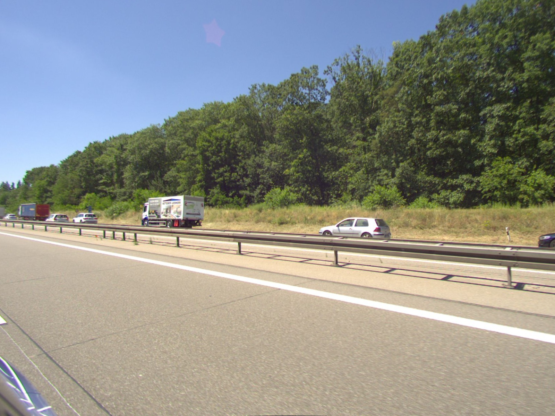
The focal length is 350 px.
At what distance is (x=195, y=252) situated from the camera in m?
13.0

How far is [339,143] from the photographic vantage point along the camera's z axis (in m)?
55.7

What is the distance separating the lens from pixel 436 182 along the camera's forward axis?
38.1m

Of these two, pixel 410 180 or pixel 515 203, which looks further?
pixel 410 180

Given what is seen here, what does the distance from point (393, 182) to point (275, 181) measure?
947 inches

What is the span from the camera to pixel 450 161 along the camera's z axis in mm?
36348

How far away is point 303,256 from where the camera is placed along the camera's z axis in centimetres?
1140

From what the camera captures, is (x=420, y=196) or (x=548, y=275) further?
(x=420, y=196)

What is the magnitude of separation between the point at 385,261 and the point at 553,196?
2839cm

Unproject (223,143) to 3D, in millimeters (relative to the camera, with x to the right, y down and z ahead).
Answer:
(-10069, -11602, 64659)

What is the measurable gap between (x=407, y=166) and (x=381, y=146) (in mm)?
4308

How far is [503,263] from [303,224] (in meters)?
30.3

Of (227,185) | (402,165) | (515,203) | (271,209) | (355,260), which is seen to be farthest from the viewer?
(227,185)

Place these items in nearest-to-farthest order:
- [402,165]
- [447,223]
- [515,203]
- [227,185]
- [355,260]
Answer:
[355,260] → [447,223] → [515,203] → [402,165] → [227,185]

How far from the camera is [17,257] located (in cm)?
1197

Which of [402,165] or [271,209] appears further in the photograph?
[271,209]

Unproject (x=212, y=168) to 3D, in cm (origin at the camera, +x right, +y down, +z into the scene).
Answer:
(-1212, -719, 6564)

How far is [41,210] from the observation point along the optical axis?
248 feet

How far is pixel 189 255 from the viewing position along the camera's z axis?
1179 cm

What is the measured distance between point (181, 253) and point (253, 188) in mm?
48658

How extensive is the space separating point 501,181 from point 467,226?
9.21 meters

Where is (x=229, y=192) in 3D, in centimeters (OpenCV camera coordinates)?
(-891, -287, 6495)

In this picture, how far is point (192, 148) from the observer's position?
2947 inches
